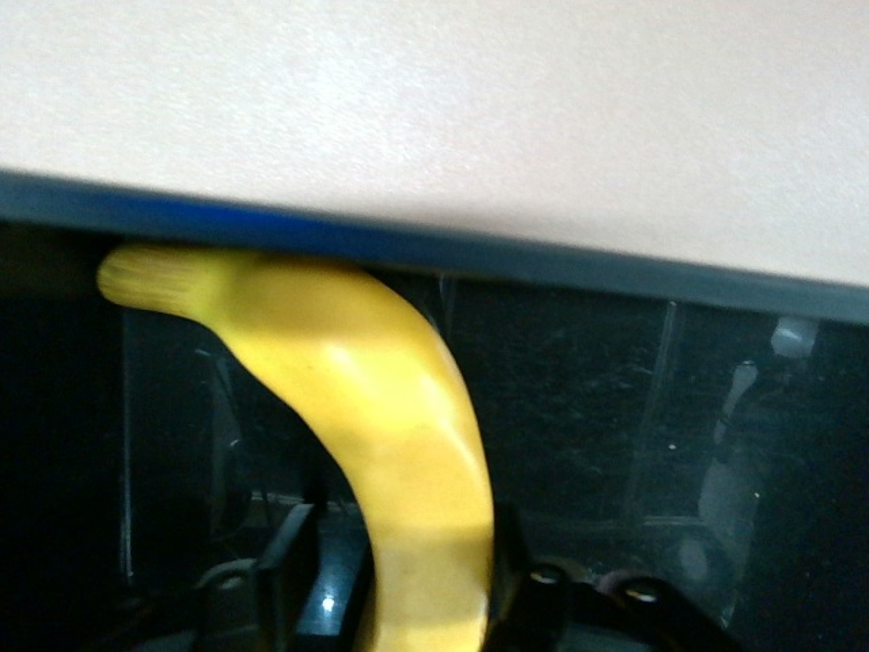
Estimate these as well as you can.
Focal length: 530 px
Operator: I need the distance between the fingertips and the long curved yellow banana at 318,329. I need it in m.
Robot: 0.076
